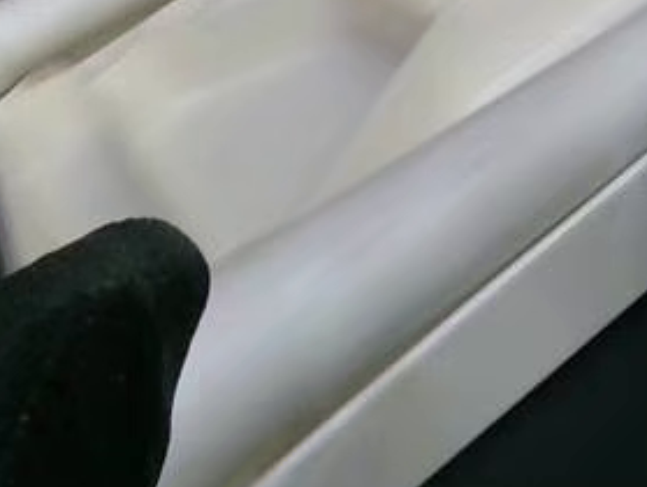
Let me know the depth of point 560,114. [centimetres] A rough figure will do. 20 cm.
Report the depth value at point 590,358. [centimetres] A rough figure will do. 22 cm.
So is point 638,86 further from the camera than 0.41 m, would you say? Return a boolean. False
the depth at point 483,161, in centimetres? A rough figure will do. 20 cm.
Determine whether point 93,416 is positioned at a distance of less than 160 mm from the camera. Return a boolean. True
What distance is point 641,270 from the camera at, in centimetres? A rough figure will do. 21 cm.
